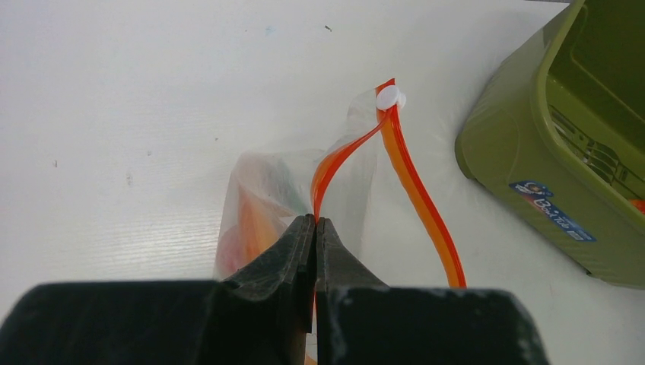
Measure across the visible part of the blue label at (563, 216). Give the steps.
True size ~ 11.3 cm
Edge pixels: (521, 181), (593, 241)
Size in the image = sqrt((593 - 521)**2 + (241 - 181)**2) = 94 px
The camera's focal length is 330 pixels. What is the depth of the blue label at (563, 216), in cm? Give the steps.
Distance = focal length * true size / size in the image = 330 * 11.3 / 94 = 39.7 cm
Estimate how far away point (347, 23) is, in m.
0.471
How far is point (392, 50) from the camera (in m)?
0.481
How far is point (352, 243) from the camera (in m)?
0.403
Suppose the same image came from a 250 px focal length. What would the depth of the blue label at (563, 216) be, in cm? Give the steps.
Distance = focal length * true size / size in the image = 250 * 11.3 / 94 = 30.1 cm
